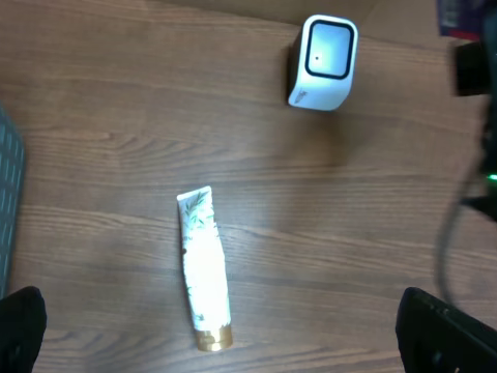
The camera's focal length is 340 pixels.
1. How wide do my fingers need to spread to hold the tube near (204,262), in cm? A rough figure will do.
5 cm.
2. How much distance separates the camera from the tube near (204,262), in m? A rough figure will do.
0.45 m.
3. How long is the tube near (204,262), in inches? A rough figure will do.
8 in.
